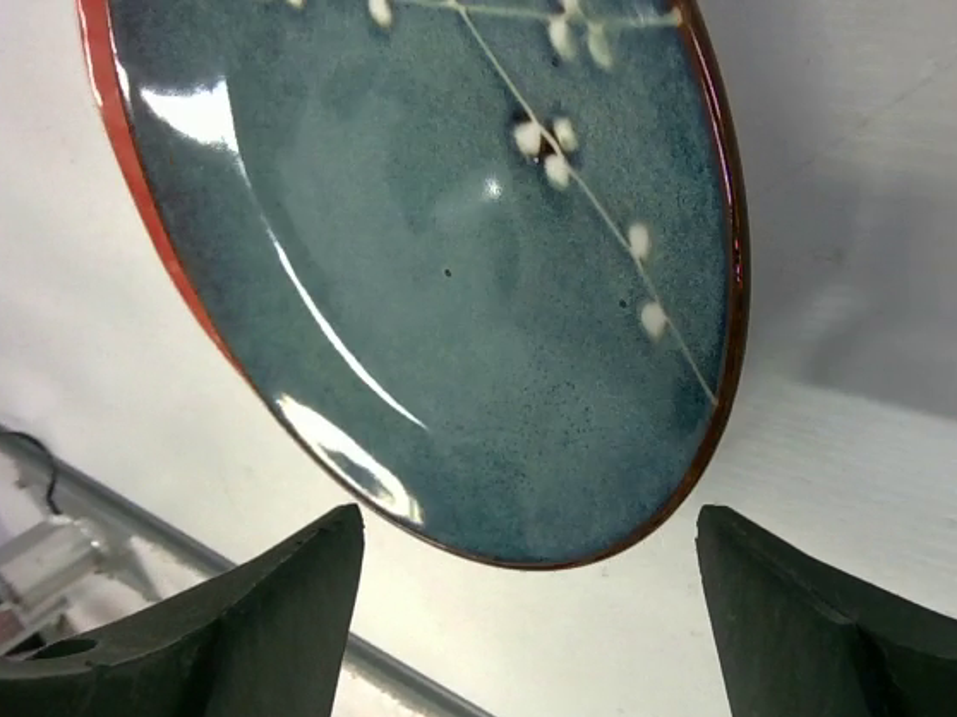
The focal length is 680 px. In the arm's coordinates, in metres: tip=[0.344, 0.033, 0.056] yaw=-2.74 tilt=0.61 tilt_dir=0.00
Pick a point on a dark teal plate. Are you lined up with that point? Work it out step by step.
Dark teal plate: pixel (451, 223)
Going straight down, the gripper lands at: (598, 442)
Offset right in the picture: about -0.052 m
Offset up in the picture: about 0.044 m
Picture right, in the arm's axes = (cos(yaw), sin(yaw)) = (cos(-2.74), sin(-2.74)) = (-0.920, -0.391)
Picture up, in the arm's axes = (-sin(yaw), cos(yaw)) = (0.391, -0.920)
Move = offset right * picture right + offset up * picture up = -0.052 * (-0.920, -0.391) + 0.044 * (0.391, -0.920) = (0.065, -0.020) m
Target = tip + move = (0.344, 0.033) + (0.065, -0.020) = (0.409, 0.013) m
Distance to move = sqrt(0.065^2 + (-0.020)^2) = 0.068 m
Lined up (within 0.02 m)? 0.068 >= 0.02, so no
